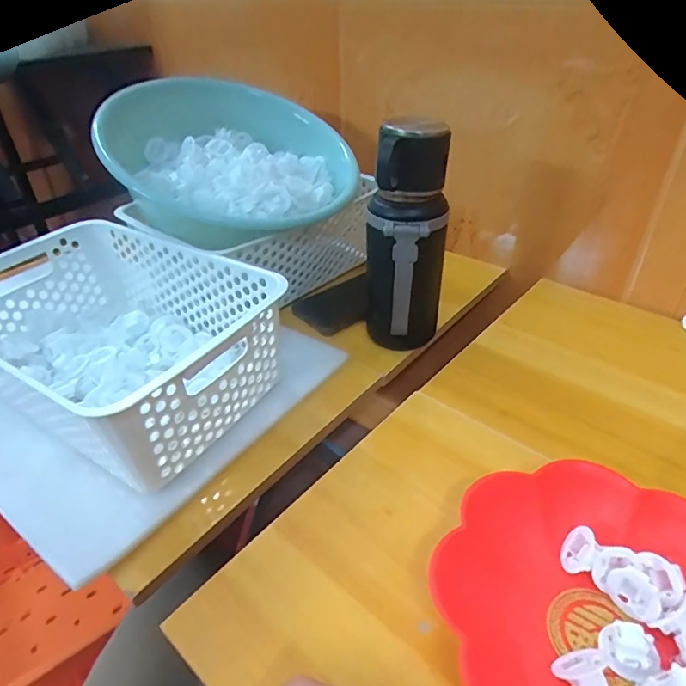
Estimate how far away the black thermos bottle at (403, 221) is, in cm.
49.9
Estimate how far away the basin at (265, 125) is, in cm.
65.3
